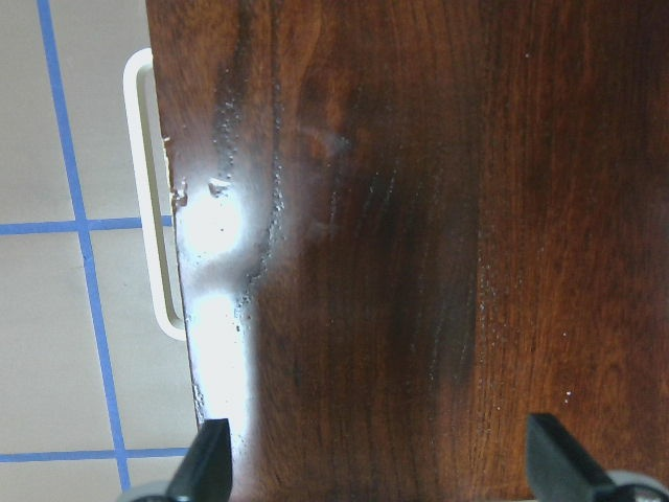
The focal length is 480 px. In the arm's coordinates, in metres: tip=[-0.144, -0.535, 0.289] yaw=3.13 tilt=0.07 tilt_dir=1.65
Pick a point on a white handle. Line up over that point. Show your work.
White handle: pixel (140, 63)
Where the gripper would land: (361, 335)
Offset right in the picture ≈ -0.115 m
Offset up in the picture ≈ 0.143 m
Picture right, in the arm's axes = (cos(yaw), sin(yaw)) = (cos(3.13), sin(3.13)) = (-1.000, 0.012)
Picture up, in the arm's axes = (-sin(yaw), cos(yaw)) = (-0.012, -1.000)
Move = offset right × picture right + offset up × picture up = -0.115 × (-1.000, 0.012) + 0.143 × (-0.012, -1.000) = (0.113, -0.144) m
New position = tip + move = (-0.144, -0.535) + (0.113, -0.144) = (-0.031, -0.679) m
Distance to move = √(0.113² + (-0.144)²) = 0.183 m
Lined up already (within 0.02 m)? 0.183 ≥ 0.02, so no
